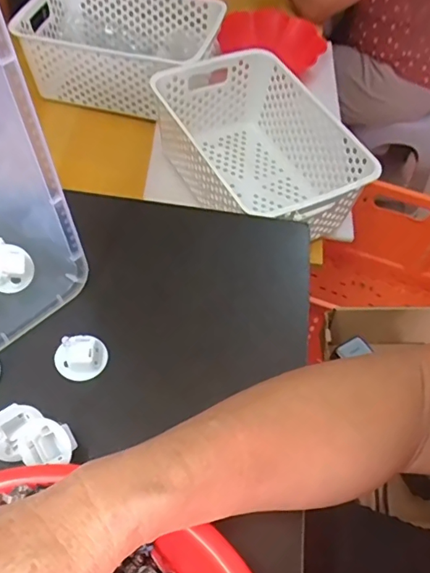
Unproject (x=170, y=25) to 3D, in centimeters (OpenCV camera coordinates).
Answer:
(-8.0, -45.0, 93.2)

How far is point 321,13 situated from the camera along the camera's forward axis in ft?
3.753

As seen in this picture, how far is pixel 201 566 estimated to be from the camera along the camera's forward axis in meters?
0.237

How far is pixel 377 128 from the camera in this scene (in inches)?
54.55

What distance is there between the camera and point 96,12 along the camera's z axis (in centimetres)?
93.8

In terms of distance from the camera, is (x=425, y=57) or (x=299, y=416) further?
(x=425, y=57)

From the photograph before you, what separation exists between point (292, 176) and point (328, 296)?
59.1cm

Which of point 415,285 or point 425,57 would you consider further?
point 415,285

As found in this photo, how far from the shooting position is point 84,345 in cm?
31.0

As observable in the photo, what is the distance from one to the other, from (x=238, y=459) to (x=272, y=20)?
1.019 m

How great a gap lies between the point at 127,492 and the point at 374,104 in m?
1.287

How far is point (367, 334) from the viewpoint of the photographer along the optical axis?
0.799 metres

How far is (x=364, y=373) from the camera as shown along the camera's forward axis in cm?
26.8

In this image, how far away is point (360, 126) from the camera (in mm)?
1360

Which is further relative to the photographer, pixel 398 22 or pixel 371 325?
pixel 398 22

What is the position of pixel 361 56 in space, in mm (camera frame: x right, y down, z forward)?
(332, -513, 1215)

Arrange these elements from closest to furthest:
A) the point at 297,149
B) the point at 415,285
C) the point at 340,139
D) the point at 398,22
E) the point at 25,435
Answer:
1. the point at 25,435
2. the point at 340,139
3. the point at 297,149
4. the point at 398,22
5. the point at 415,285

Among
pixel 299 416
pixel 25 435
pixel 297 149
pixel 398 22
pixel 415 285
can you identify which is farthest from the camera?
pixel 415 285

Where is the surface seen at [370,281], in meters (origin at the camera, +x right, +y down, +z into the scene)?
(0.437, -0.006, 1.412)

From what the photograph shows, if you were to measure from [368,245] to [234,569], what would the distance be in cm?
120.1

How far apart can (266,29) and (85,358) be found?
93.3cm

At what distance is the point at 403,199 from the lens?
1.185 m

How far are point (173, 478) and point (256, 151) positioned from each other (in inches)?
28.51
